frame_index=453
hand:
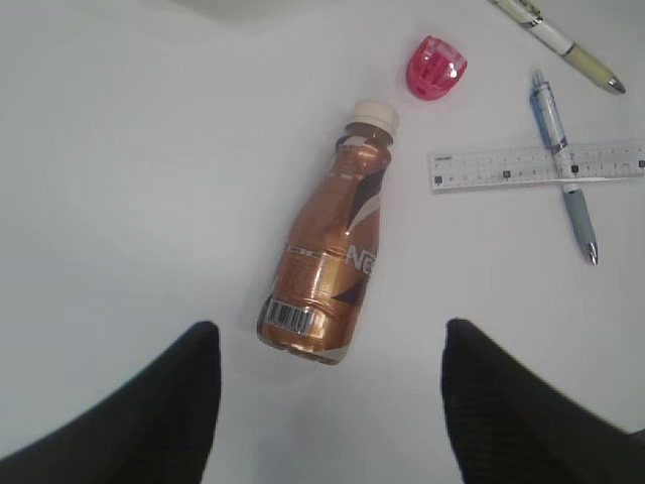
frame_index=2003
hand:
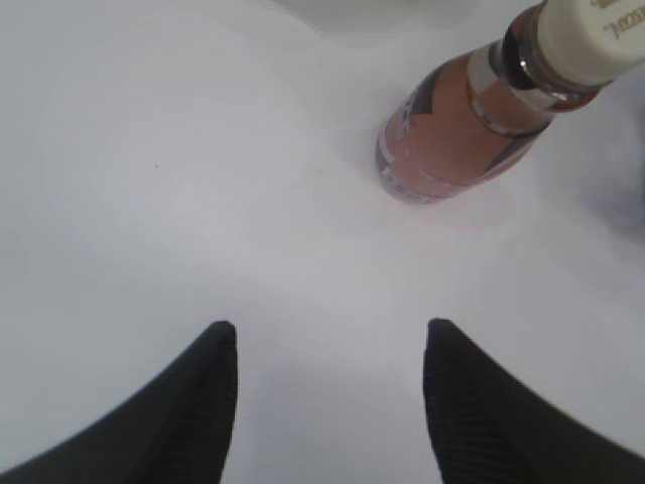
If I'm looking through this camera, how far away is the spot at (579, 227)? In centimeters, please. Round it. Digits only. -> 30
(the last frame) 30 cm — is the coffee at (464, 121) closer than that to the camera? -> Yes.
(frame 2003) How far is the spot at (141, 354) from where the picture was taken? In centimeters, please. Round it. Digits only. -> 26
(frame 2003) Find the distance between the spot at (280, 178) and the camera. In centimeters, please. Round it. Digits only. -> 28
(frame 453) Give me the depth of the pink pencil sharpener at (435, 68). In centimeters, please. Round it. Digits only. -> 35
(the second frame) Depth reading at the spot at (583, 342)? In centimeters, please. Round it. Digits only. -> 30
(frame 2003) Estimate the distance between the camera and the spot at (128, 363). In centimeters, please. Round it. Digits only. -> 25
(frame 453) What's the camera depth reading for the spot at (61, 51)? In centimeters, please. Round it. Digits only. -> 33
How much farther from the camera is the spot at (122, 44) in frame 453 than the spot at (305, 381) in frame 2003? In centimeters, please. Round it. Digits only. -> 7
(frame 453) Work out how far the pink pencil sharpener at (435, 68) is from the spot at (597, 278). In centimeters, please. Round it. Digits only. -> 19
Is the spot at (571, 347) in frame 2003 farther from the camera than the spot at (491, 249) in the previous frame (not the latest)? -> No.
